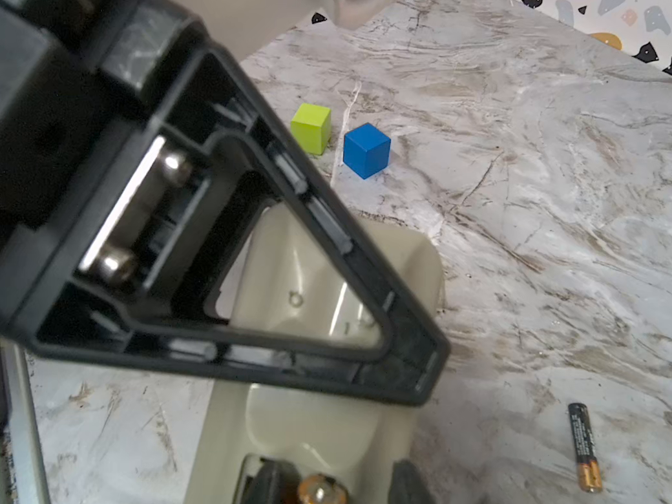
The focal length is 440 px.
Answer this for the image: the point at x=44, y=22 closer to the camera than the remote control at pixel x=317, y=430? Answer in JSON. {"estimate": true}
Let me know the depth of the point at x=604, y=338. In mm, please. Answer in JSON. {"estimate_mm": 294}
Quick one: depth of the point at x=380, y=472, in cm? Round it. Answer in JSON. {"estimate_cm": 10}
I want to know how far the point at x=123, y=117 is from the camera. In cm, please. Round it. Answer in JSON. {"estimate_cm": 8}
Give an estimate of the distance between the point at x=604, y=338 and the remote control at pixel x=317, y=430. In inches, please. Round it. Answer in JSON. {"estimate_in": 11}
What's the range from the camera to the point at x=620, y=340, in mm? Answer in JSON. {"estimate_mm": 293}
